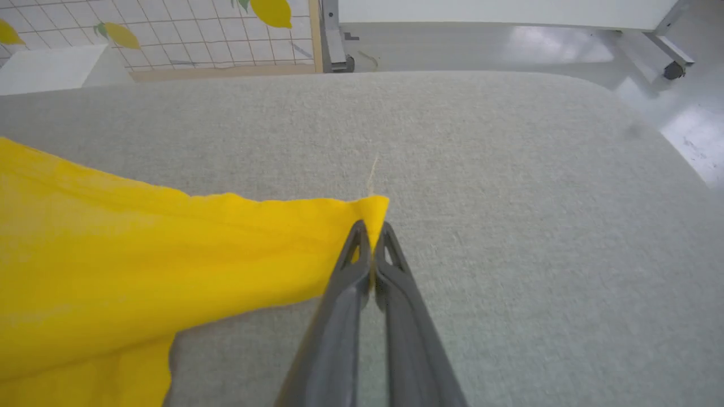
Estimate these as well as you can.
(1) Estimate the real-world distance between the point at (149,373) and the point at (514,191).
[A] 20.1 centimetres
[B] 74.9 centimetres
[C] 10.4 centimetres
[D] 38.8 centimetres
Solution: [A] 20.1 centimetres
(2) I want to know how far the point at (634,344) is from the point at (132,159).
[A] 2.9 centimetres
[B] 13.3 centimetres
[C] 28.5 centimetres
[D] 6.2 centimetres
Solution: [C] 28.5 centimetres
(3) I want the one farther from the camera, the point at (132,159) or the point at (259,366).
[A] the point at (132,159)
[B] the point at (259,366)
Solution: [A] the point at (132,159)
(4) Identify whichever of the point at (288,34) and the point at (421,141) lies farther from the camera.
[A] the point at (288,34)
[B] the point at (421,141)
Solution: [A] the point at (288,34)
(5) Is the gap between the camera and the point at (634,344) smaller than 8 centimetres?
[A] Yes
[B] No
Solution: [B] No
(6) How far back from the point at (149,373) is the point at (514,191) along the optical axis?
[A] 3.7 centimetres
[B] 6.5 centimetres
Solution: [B] 6.5 centimetres
